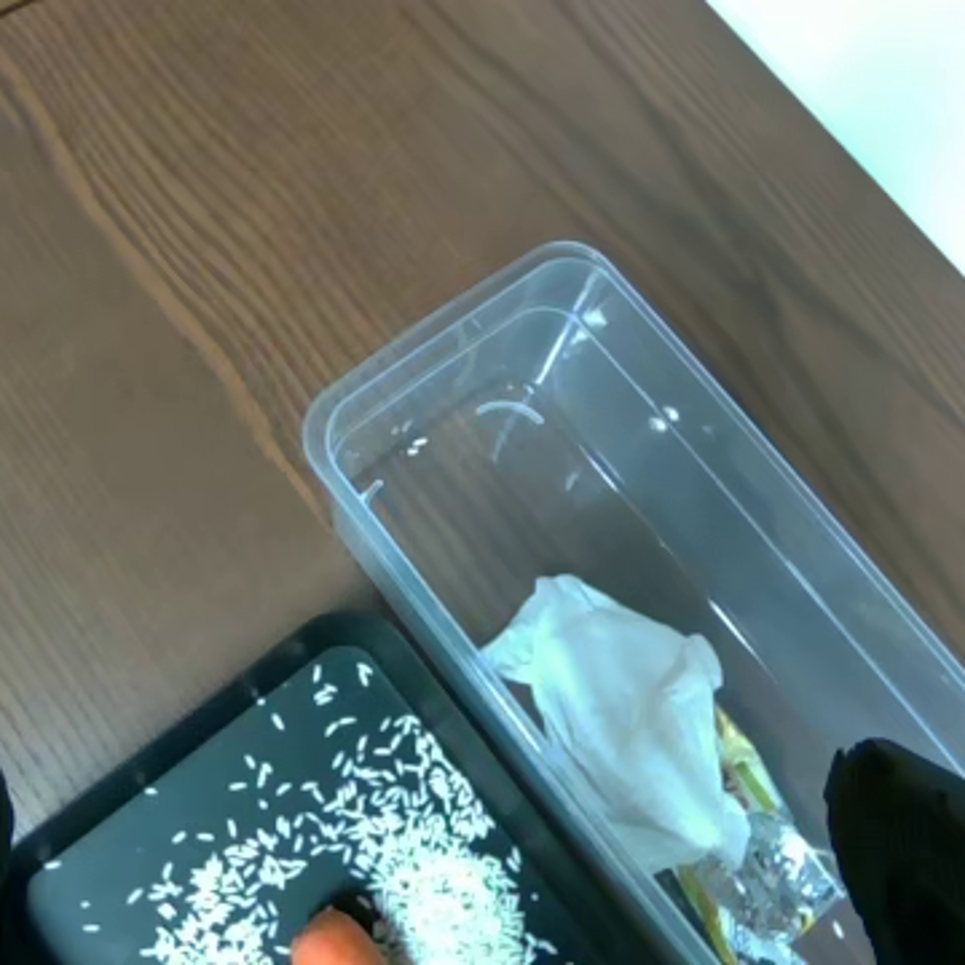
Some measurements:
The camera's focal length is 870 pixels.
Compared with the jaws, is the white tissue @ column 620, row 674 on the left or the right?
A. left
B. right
B.
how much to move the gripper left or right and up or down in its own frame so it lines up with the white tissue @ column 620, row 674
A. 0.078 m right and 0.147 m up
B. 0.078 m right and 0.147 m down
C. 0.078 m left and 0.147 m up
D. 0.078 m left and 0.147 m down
B.
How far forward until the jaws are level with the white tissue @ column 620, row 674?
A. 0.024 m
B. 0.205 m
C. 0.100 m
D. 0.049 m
B.
